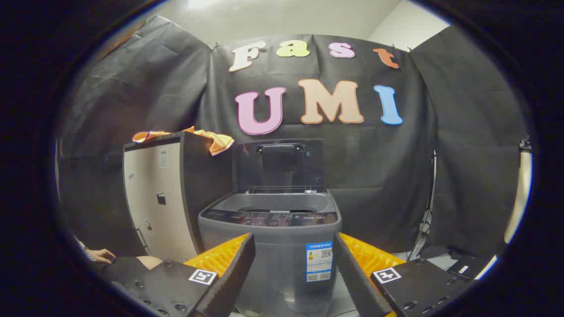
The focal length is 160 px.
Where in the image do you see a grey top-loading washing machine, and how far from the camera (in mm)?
(274, 249), 282 mm

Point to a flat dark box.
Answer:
[467,267]

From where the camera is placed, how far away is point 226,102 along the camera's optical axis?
0.911 meters

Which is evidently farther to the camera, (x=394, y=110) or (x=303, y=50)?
(x=303, y=50)

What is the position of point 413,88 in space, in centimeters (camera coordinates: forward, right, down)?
(69.8, 82.7, -56.1)

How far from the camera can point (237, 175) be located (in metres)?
0.694

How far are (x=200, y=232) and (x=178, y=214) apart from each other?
0.079 meters

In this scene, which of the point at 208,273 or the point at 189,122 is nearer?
the point at 208,273

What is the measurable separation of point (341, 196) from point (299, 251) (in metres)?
0.552

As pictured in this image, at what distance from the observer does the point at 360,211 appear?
744 millimetres

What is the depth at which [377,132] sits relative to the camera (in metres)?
0.738

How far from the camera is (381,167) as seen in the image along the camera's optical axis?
0.729m

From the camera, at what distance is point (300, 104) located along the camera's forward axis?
31.31 inches

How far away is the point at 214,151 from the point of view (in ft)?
1.591

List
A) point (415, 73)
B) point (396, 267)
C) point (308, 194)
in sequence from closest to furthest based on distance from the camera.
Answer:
point (396, 267) → point (308, 194) → point (415, 73)

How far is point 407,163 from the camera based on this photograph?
70.5cm

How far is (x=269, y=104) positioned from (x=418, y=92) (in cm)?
96.0

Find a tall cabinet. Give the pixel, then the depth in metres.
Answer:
(159, 199), 0.341 metres

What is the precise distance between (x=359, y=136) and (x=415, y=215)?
2.273 ft

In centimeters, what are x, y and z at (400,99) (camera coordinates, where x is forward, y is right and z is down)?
(71.5, 67.9, -42.8)
